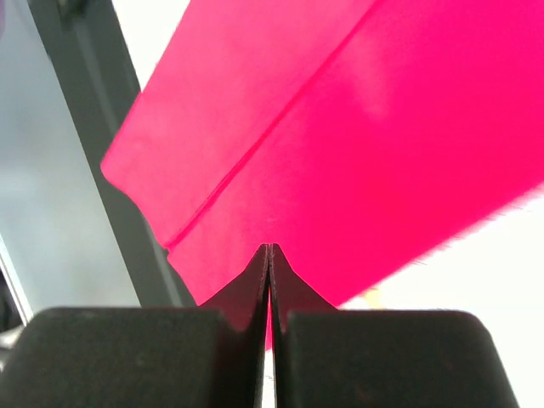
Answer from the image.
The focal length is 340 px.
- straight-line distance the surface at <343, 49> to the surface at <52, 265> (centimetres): 50.8
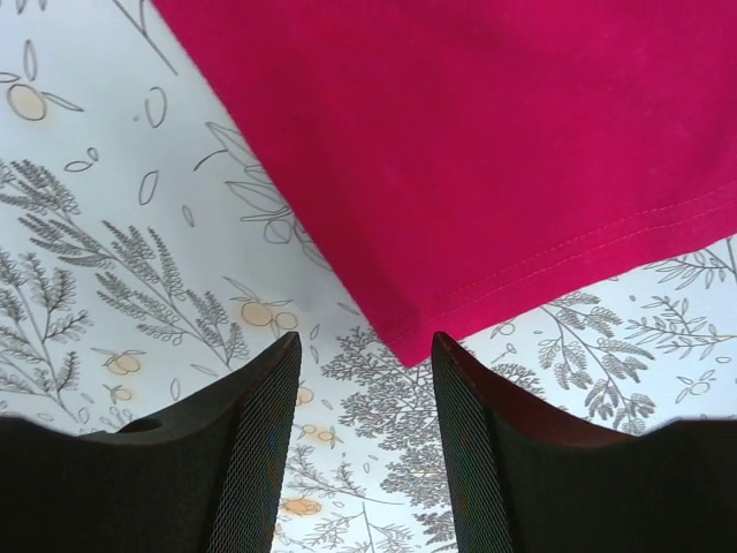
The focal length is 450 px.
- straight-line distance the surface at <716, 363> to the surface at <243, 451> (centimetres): 19.4
